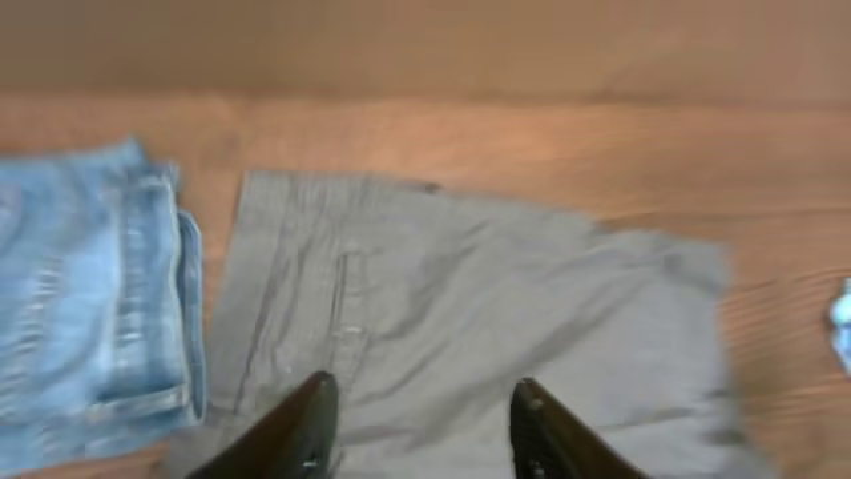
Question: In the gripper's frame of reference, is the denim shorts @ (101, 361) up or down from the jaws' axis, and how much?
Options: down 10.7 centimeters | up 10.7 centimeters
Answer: down 10.7 centimeters

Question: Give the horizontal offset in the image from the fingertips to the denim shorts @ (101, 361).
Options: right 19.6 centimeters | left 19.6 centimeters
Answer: left 19.6 centimeters

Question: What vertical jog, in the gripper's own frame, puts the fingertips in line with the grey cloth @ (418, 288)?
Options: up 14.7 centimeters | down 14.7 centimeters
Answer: down 14.7 centimeters

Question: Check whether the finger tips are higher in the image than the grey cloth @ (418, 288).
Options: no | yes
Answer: no

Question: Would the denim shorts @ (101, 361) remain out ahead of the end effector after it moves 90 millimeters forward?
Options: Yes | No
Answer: Yes

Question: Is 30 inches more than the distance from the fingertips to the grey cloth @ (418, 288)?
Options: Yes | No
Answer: Yes

